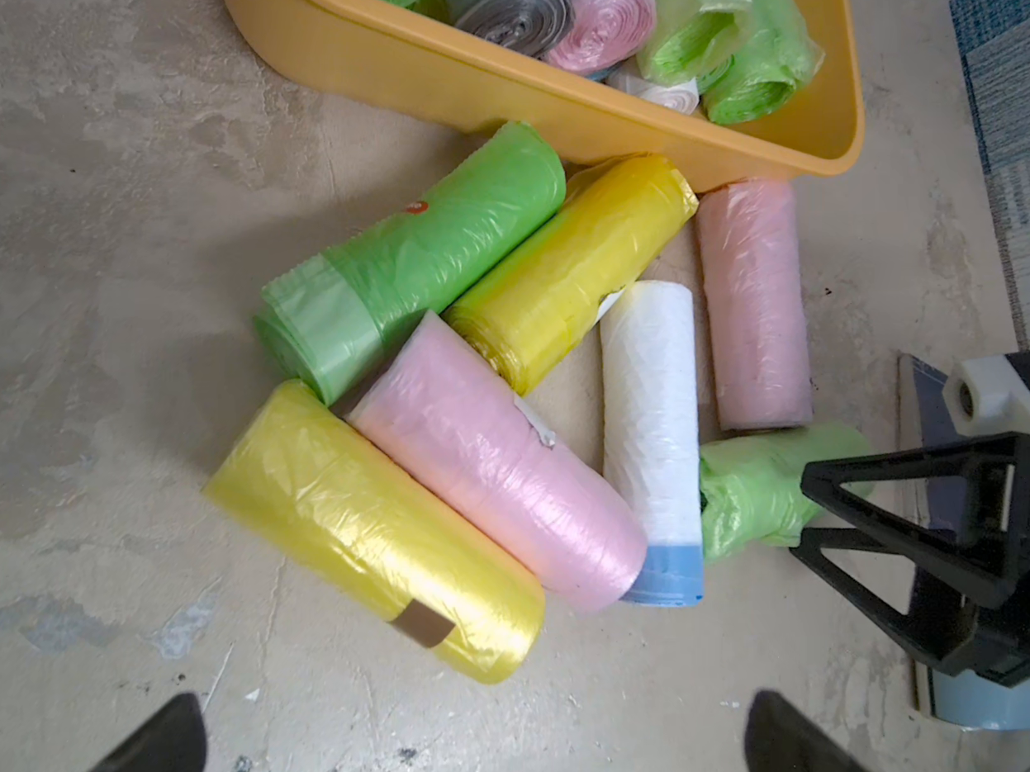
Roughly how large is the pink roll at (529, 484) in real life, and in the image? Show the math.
Actual span: about 12.6 cm
Edges: (390, 367), (636, 574)
Span in pixels = sqrt((636 - 390)^2 + (574 - 367)^2) = 322 px
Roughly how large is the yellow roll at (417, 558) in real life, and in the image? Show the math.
Actual span: about 12.5 cm
Edges: (245, 433), (533, 642)
Span in pixels = sqrt((533 - 245)^2 + (642 - 433)^2) = 356 px
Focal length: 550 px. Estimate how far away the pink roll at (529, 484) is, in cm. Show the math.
Distance from the camera = focal length * actual span / span in pixels = 550 * 12.6 / 322 = 21.5 cm
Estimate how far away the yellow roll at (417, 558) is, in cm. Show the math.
Distance from the camera = focal length * actual span / span in pixels = 550 * 12.5 / 356 = 19.3 cm
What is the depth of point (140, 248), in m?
0.203
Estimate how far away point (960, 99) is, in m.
0.560
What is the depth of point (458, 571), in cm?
19.7
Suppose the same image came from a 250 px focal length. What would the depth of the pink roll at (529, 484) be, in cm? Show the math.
Distance from the camera = focal length * actual span / span in pixels = 250 * 12.6 / 322 = 9.8 cm
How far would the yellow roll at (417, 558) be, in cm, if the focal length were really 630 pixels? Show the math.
Distance from the camera = focal length * actual span / span in pixels = 630 * 12.5 / 356 = 22.1 cm
